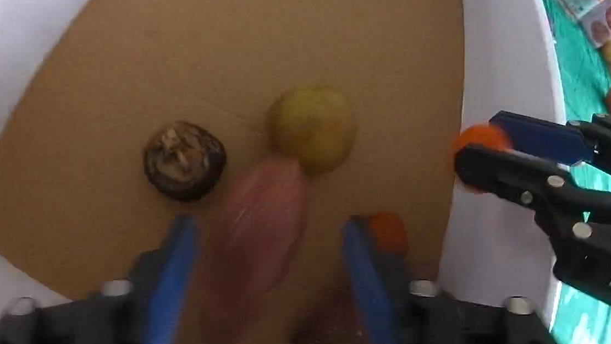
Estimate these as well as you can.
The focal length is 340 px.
Q: For the reddish sweet potato and the yellow fruit at column 309, row 128, whose distance to the camera is larger?
[A] the yellow fruit
[B] the reddish sweet potato
A: A
Q: What's the dark brown fruit at column 183, row 160's width?
[A] 2.0 centimetres
[B] 0.9 centimetres
[C] 4.2 centimetres
[D] 9.1 centimetres
A: C
